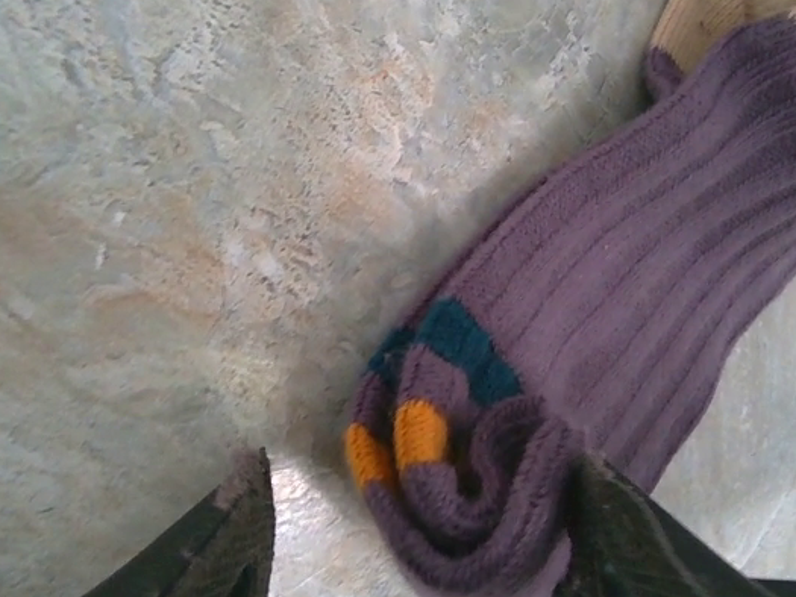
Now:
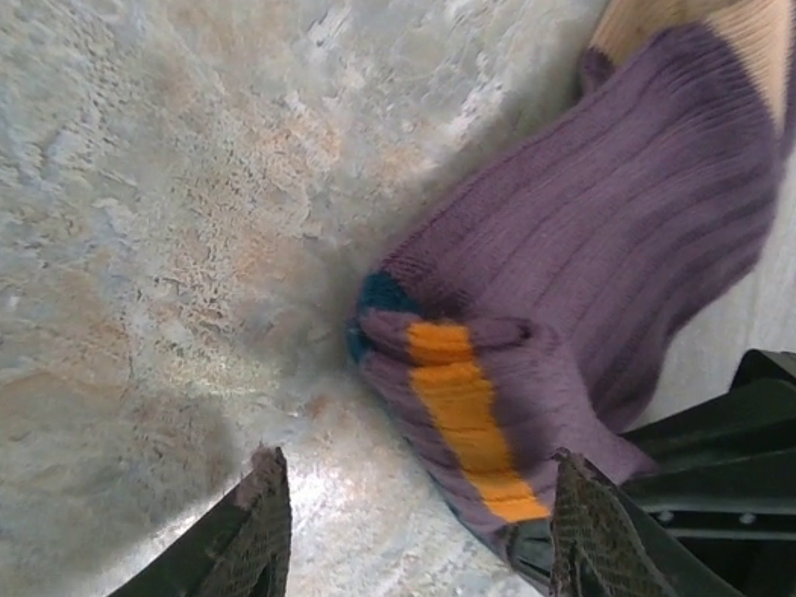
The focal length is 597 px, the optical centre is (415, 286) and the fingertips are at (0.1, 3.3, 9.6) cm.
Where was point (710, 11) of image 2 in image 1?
[792, 3]
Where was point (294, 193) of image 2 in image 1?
[388, 135]
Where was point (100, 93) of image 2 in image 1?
[214, 14]
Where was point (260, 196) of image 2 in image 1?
[355, 135]
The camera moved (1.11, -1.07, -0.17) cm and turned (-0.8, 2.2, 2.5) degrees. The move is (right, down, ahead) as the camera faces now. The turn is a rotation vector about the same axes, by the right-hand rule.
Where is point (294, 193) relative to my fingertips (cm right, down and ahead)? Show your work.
Same point in image 1: (388, 135)
Lens distortion: small
With the camera's turn undone = (388, 135) rotated by (0.8, -2.2, -2.5) degrees = (358, 128)
Parallax in y = 128 - 193 = -65 px
Pixels from centre = 128 - 286 = -158 px
Depth = (focal length · move down - pixels from centre · move ahead) / parallax = (597 · (-1.07) - (-158) · (-0.17)) / (-65) = (-638.79 - 26.86) / (-65) = -665.65 / (-65) = 10.2 cm
Right of the camera = (x - centre x) · depth / focal length = (294 - 415) · 10.2 / 597 = -2.1 cm
Down from the camera = (y - centre y) · depth / focal length = (193 - 286) · 10.2 / 597 = -1.6 cm
Offset = (right, down, depth) - fingertips = (-2.1, -1.6, 10.2) - (0.1, 3.3, 9.6) = (-2.2, -4.9, 0.6) cm
Is that point where the fingertips would close? no
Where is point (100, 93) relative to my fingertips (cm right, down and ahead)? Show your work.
Same point in image 1: (214, 14)
Lens distortion: small
With the camera's turn undone = (214, 14) rotated by (0.8, -2.2, -2.5) degrees = (175, 10)
Parallax in y = 10 - 93 = -83 px
Pixels from centre = 10 - 286 = -276 px
Depth = (focal length · move down - pixels from centre · move ahead) / parallax = (597 · (-1.07) - (-276) · (-0.17)) / (-83) = (-638.79 - 46.92) / (-83) = -685.71 / (-83) = 8.3 cm
Right of the camera = (x - centre x) · depth / focal length = (100 - 415) · 8.3 / 597 = -4.4 cm
Down from the camera = (y - centre y) · depth / focal length = (93 - 286) · 8.3 / 597 = -2.7 cm
Offset = (right, down, depth) - fingertips = (-4.4, -2.7, 8.3) - (0.1, 3.3, 9.6) = (-4.5, -6.0, -1.3) cm
Is that point where the fingertips would close? no
